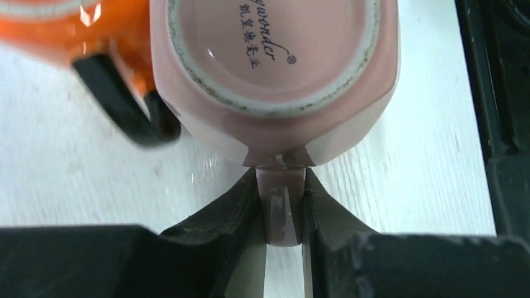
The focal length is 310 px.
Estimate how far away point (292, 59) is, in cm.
7.5
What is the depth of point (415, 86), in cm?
19.0
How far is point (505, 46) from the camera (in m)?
0.190
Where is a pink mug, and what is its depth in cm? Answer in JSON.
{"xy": [276, 30], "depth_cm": 7.4}
